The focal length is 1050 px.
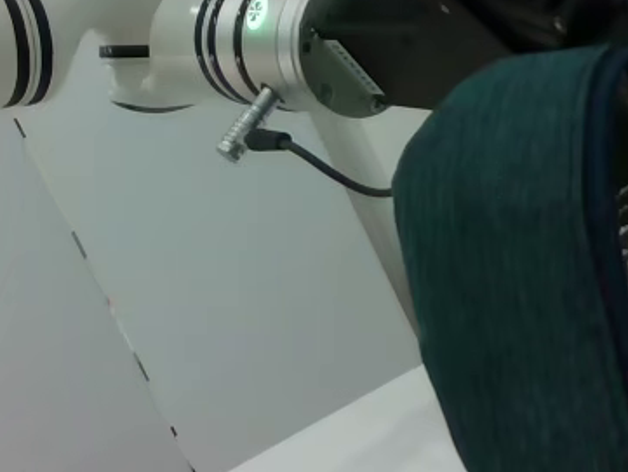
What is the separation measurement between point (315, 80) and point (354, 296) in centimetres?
99.8

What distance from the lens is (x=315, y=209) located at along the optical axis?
1.365m

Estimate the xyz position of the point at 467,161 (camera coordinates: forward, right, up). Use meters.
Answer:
(0.228, 0.033, 0.016)

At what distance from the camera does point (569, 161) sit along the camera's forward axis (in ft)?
0.688

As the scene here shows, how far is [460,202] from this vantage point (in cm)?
22.8

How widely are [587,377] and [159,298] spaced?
1.178m

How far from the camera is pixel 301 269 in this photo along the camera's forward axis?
1.368 m

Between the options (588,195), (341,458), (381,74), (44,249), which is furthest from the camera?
(44,249)

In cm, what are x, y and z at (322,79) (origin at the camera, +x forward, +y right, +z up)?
(38.6, 0.3, 5.7)

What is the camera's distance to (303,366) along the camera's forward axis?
4.508 ft

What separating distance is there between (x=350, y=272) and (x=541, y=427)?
3.764 feet

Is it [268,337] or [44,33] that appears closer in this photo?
[44,33]

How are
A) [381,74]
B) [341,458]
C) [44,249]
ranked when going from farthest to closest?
[44,249]
[341,458]
[381,74]

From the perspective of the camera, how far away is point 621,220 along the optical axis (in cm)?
26.4

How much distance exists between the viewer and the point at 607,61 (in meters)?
0.220

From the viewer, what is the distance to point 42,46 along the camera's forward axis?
0.455m

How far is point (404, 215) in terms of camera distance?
0.242 meters

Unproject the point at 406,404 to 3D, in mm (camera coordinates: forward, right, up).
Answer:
(704, 61, -112)

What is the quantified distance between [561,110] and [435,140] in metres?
0.033

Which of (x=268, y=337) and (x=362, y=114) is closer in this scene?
(x=362, y=114)

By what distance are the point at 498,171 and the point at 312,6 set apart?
0.176 m

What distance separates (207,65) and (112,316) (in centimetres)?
96.8

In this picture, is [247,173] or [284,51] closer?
[284,51]
